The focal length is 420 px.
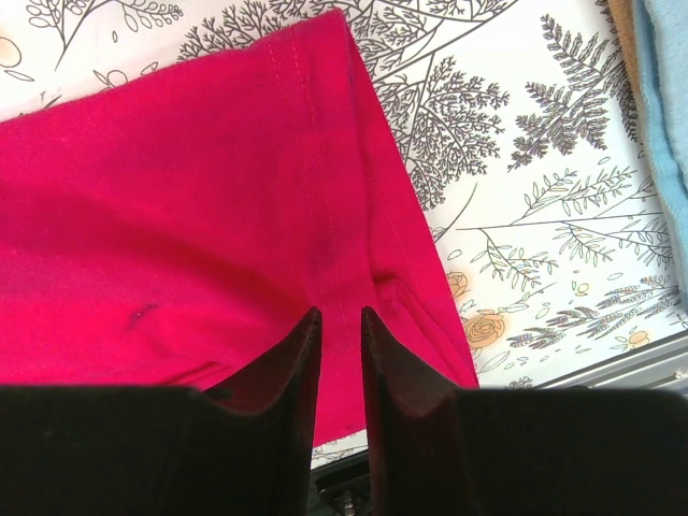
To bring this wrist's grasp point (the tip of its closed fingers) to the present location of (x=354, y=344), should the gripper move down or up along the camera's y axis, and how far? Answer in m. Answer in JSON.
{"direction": "down", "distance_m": 0.019}

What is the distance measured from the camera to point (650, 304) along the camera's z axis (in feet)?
0.76

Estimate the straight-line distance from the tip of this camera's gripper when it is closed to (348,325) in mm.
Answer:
42

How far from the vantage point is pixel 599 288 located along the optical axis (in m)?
0.22

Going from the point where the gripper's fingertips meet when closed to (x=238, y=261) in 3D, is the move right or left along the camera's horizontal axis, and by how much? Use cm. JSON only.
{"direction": "left", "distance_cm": 4.0}

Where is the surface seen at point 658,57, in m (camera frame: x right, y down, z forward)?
(0.096, -0.063, 0.128)

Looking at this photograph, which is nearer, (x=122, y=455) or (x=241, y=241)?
(x=122, y=455)

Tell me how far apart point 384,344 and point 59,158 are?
0.12 m

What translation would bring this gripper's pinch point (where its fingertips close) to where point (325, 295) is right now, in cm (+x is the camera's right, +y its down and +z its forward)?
(-0.7, -0.5, 3.0)

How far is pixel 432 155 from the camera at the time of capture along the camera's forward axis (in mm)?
161

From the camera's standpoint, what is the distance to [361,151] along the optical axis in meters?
0.15

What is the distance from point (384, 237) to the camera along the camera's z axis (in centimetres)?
16.6

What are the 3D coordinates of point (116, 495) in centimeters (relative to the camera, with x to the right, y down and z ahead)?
(-1.6, 1.6, 2.9)

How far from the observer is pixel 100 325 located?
0.565 ft

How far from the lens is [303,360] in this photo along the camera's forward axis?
9.7 cm

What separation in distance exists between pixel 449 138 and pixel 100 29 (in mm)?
119

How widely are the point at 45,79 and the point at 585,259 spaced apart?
0.23 meters

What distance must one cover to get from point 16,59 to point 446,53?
133mm

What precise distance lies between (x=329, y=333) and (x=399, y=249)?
0.05 meters

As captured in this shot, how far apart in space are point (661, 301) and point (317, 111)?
0.22 m

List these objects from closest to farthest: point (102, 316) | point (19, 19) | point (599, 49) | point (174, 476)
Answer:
point (174, 476) < point (19, 19) < point (599, 49) < point (102, 316)

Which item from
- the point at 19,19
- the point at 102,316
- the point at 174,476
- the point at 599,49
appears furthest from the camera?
the point at 102,316

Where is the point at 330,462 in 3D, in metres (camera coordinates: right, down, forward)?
(-0.009, 0.137, 0.287)

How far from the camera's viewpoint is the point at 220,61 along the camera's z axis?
0.13m

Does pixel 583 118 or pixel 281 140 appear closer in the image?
pixel 281 140

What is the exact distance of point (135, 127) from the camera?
131 mm
